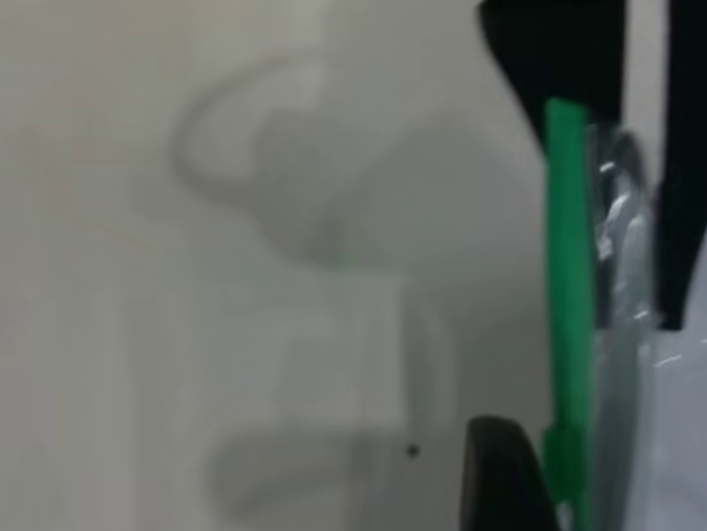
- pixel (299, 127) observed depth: 31.1 centimetres
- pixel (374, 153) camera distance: 30.9 centimetres
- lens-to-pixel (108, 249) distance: 29.5 centimetres
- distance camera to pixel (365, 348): 28.9 centimetres
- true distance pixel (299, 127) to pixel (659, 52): 13.9 centimetres
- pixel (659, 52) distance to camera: 32.3 centimetres
